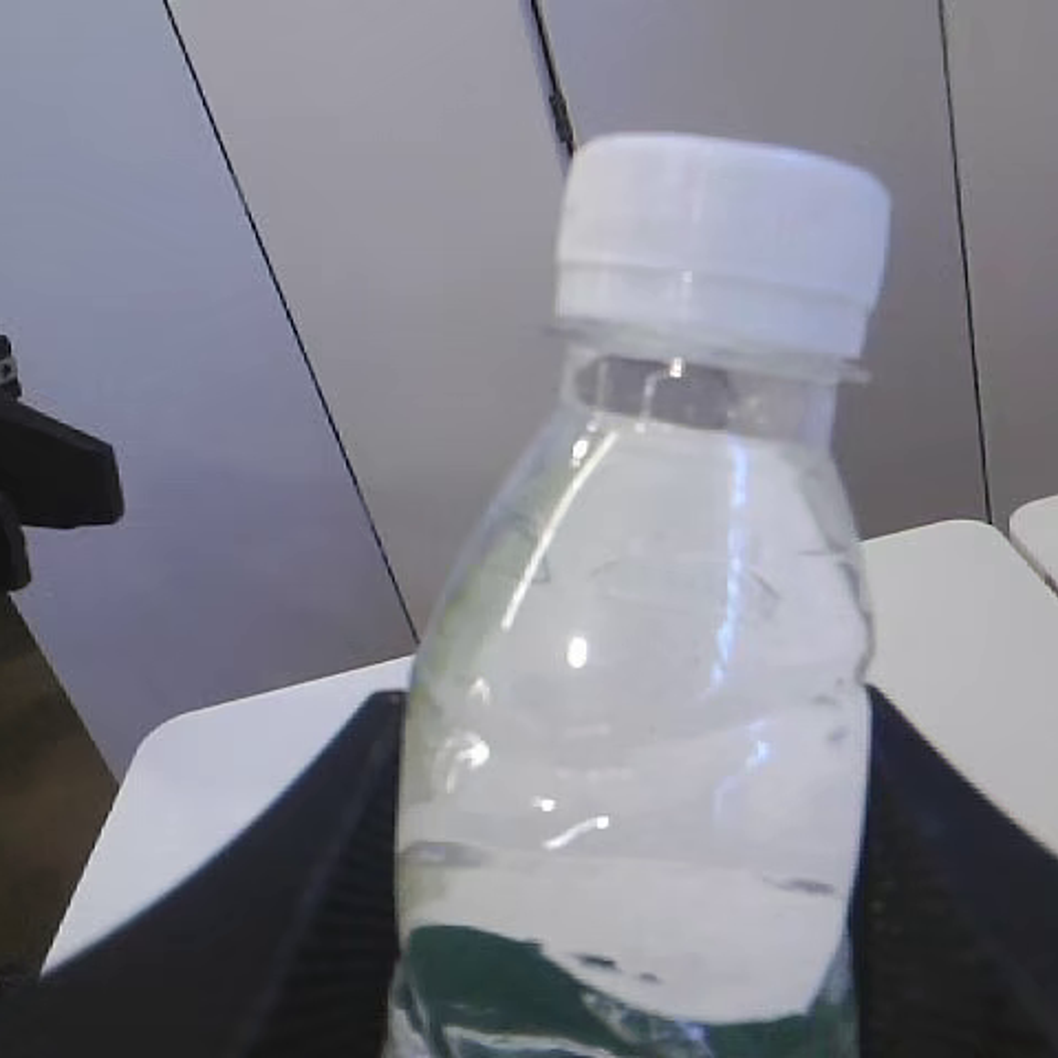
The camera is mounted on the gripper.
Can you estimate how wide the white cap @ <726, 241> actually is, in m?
Roughly 0.017 meters.
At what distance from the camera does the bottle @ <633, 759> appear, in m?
Roughly 0.094 meters.
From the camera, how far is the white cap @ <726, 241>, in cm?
Roughly 9.7 centimeters.
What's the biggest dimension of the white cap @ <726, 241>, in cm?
Roughly 3.1 centimeters.
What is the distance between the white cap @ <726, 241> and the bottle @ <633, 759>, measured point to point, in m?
Roughly 0.047 meters.
